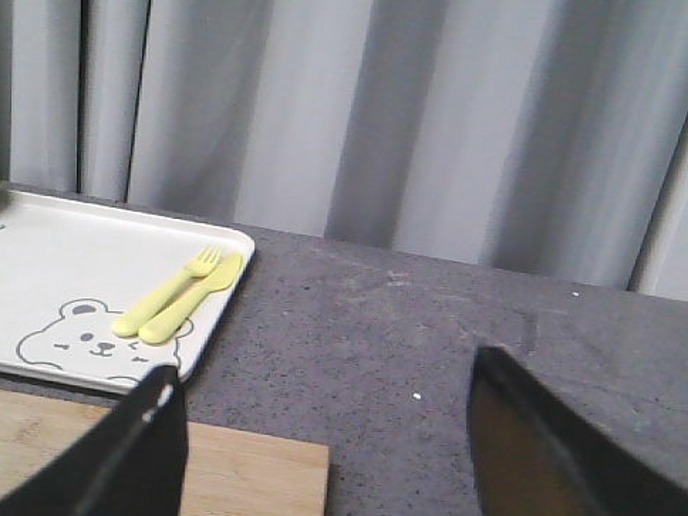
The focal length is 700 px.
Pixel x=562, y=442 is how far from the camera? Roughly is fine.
0.09m
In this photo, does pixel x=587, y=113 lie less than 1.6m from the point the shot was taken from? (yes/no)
yes
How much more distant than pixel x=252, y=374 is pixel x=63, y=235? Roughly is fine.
0.14m
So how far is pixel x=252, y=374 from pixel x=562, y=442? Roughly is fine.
0.44m
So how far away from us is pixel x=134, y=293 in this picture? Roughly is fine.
0.58m
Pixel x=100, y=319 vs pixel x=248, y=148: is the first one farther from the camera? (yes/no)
no
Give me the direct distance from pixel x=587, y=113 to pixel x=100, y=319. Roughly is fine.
0.50m
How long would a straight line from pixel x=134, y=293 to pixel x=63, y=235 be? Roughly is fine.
0.13m
